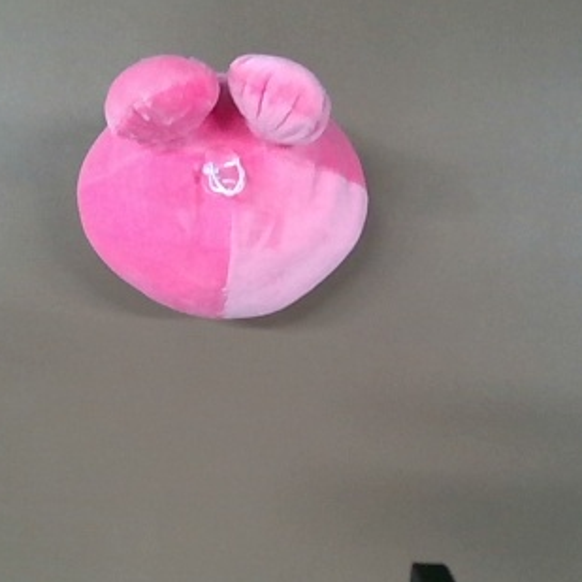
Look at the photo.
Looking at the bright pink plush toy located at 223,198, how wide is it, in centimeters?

I'd estimate 18.1 cm.

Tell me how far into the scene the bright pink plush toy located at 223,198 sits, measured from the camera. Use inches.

Somewhere near 15.8 in.

